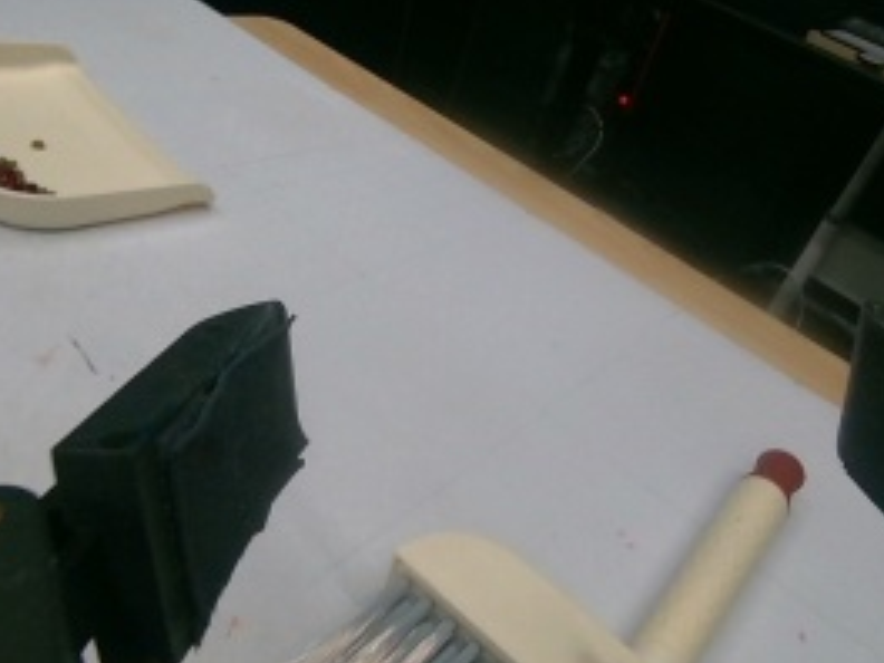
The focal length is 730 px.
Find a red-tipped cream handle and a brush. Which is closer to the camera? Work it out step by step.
Red-tipped cream handle: pixel (698, 601), depth: about 24.8 cm
Brush: pixel (473, 647), depth: about 21.1 cm
Comparison: 21.1 < 24.8
Closer to the camera: brush
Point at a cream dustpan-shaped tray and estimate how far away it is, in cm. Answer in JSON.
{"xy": [11, 88], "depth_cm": 41.8}
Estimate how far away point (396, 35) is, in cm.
149.9
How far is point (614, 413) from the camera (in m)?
0.345
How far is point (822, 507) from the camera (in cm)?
33.4
